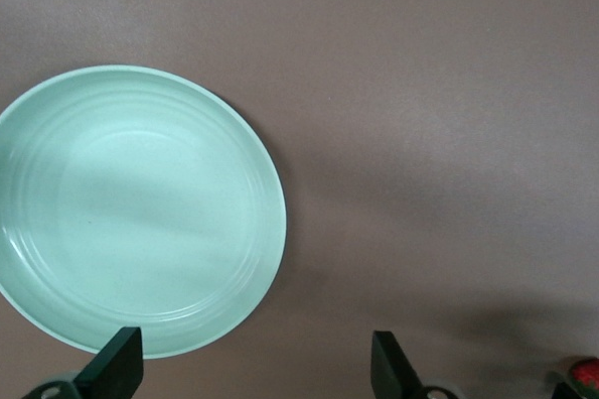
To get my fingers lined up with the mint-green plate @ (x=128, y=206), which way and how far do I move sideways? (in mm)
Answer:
left by 97
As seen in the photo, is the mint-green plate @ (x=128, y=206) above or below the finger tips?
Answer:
above
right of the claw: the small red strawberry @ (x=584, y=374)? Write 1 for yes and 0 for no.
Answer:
1
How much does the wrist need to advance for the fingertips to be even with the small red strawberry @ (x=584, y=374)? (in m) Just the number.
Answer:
0.164
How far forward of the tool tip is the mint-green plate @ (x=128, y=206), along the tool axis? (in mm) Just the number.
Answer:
112
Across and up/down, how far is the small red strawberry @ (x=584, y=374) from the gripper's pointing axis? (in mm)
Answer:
right by 272, down by 99
